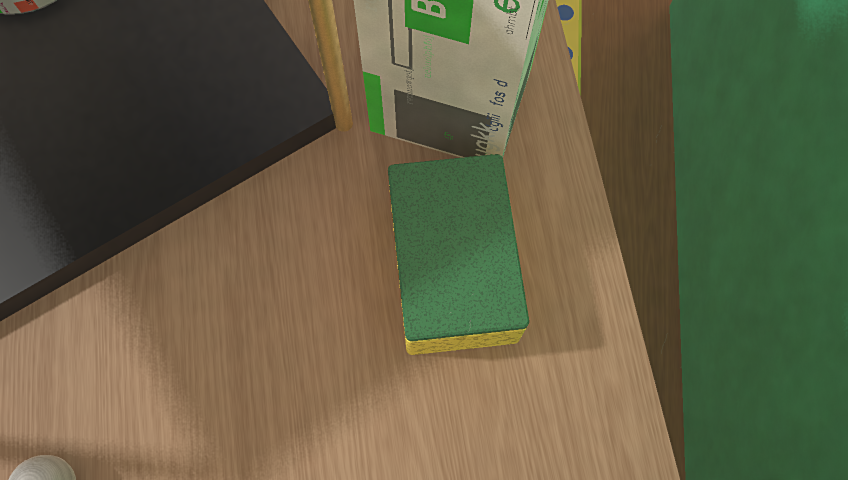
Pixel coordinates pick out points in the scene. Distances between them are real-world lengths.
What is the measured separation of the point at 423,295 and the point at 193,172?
0.462ft

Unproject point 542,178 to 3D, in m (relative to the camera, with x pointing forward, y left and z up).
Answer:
(0.413, -0.064, 0.033)

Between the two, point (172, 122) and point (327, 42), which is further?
point (172, 122)

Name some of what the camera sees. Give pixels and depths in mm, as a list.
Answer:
- sponge [456, 254]: 357 mm

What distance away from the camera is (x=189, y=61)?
0.417m

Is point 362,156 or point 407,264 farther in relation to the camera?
point 362,156

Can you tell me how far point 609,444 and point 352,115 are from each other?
0.720ft

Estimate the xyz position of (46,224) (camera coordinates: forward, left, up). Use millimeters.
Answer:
(384, 190, 8)

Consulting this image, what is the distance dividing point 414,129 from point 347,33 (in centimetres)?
8.4

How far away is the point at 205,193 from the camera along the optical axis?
0.398 meters

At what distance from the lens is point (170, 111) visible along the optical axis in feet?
1.333

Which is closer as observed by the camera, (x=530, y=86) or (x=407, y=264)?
(x=407, y=264)

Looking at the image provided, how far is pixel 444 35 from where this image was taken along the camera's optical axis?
316mm

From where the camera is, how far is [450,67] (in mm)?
337

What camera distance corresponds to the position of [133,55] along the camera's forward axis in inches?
16.45

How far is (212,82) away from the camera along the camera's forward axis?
0.412 meters

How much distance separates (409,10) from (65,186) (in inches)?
8.17

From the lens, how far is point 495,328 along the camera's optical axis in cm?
34.5
